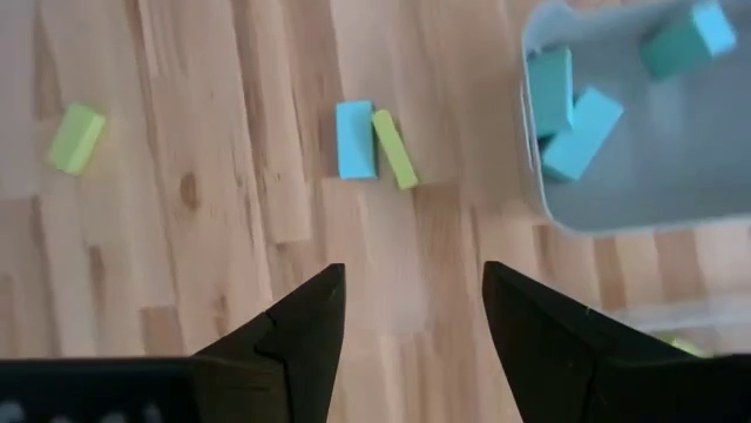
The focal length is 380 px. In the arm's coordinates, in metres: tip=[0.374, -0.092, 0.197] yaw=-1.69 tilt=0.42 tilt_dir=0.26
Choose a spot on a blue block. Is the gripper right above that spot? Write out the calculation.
Blue block: at (569, 152)
Going straight down, the gripper lands at: (436, 242)
Offset right in the image ≈ 0.093 m
Offset up in the image ≈ 0.065 m
Image right, in the arm's axes = (cos(yaw), sin(yaw)) = (cos(-1.69), sin(-1.69)) = (-0.119, -0.993)
Image up, in the arm's axes = (-sin(yaw), cos(yaw)) = (0.993, -0.119)
Move = offset right * image right + offset up * image up = 0.093 * (-0.119, -0.993) + 0.065 * (0.993, -0.119) = (0.053, -0.100) m
Target = tip + move = (0.374, -0.092) + (0.053, -0.100) = (0.427, -0.192) m
Length of the move = sqrt(0.053^2 + (-0.100)^2) = 0.113 m
Lined up (within 0.02 m)? 0.113 >= 0.02, so no
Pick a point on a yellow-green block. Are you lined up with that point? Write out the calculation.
Yellow-green block: at (390, 136)
Going straight down, the gripper lands at: (436, 242)
Offset right in the image ≈ -0.034 m
Offset up in the image ≈ 0.081 m
Image right, in the arm's axes = (cos(yaw), sin(yaw)) = (cos(-1.69), sin(-1.69)) = (-0.119, -0.993)
Image up, in the arm's axes = (-sin(yaw), cos(yaw)) = (0.993, -0.119)
Move = offset right * image right + offset up * image up = -0.034 * (-0.119, -0.993) + 0.081 * (0.993, -0.119) = (0.084, 0.024) m
Target = tip + move = (0.374, -0.092) + (0.084, 0.024) = (0.458, -0.068) m
Length of the move = sqrt(0.084^2 + 0.024^2) = 0.087 m
Lined up (within 0.02 m)? 0.087 >= 0.02, so no
